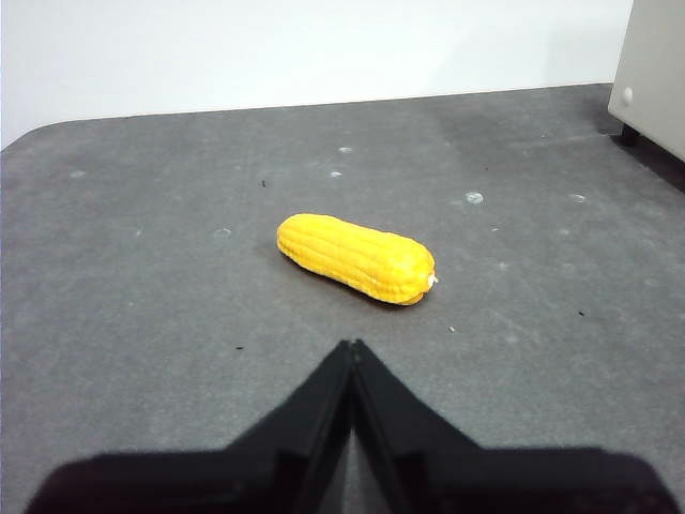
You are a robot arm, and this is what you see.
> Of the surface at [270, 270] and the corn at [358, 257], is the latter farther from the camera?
No
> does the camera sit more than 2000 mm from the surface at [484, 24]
No
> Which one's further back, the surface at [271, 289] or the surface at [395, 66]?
The surface at [395, 66]
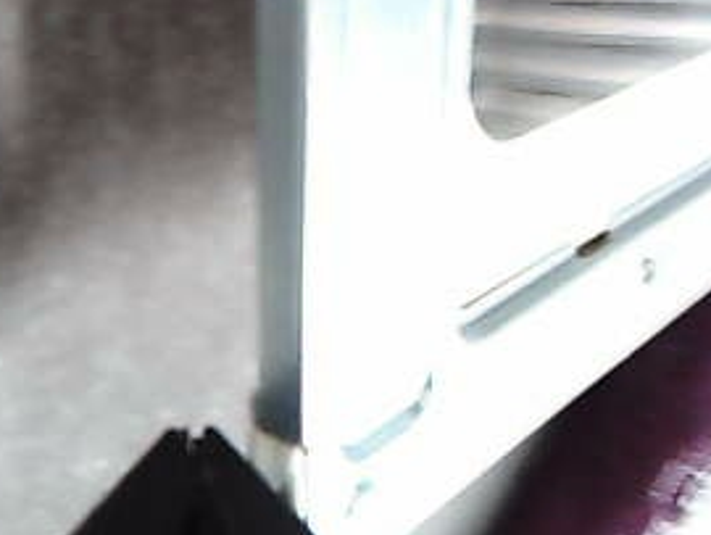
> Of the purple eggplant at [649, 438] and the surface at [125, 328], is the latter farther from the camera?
No
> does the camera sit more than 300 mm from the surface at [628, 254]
No
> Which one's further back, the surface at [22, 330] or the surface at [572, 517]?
The surface at [572, 517]
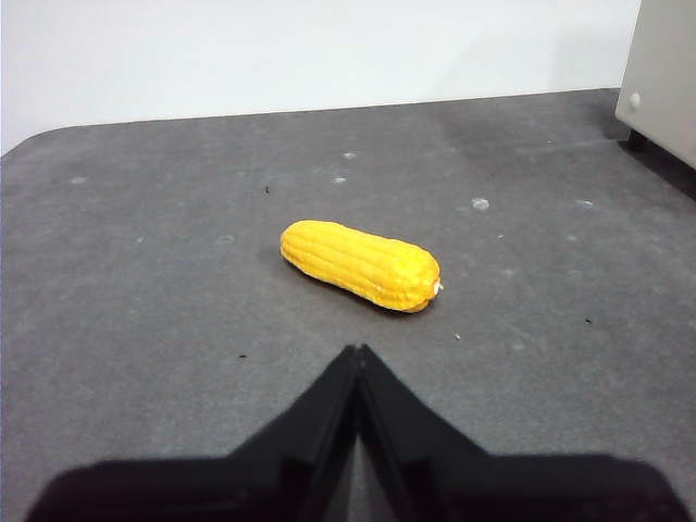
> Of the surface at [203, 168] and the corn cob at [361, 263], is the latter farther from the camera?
No
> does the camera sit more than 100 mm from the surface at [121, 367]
Yes
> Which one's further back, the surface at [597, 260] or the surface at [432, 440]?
The surface at [597, 260]
